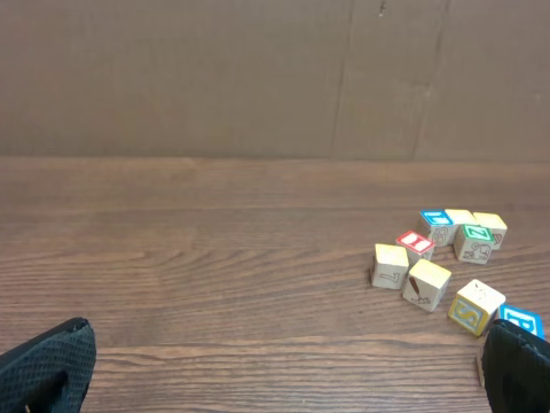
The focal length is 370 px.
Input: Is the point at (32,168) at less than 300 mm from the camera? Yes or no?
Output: No.
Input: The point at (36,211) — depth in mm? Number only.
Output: 450
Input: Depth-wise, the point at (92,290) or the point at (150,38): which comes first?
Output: point at (92,290)
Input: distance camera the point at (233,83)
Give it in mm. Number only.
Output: 555
